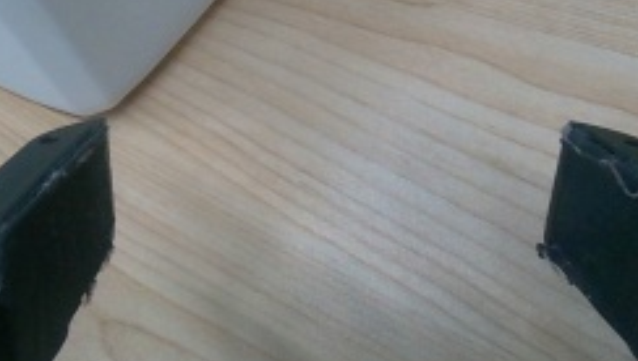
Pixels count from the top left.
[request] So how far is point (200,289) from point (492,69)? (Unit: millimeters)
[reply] It comes to 97 millimeters.
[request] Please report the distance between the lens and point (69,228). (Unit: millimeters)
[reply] I'd estimate 80 millimeters.
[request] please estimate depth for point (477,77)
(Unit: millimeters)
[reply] Around 157 millimeters.
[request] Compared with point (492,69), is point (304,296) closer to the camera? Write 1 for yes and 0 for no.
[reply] 1
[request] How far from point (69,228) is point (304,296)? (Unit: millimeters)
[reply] Best guess: 63 millimeters.
